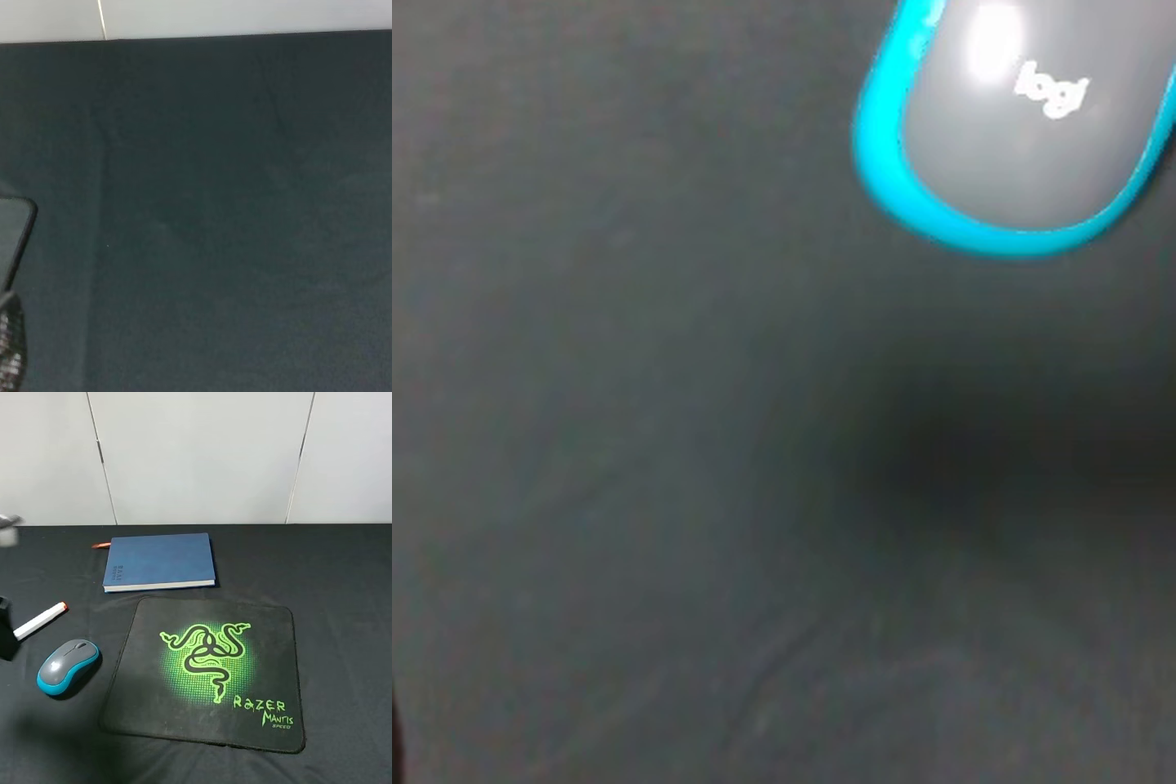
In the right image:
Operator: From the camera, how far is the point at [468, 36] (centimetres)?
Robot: 23.6 cm
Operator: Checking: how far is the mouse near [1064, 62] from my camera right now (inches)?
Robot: 8.2 in
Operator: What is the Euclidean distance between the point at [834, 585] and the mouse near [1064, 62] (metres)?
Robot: 0.123 m
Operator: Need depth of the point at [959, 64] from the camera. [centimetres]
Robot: 21.2 cm
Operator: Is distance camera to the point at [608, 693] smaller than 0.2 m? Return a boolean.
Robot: false
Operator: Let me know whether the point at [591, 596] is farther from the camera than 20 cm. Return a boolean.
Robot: true
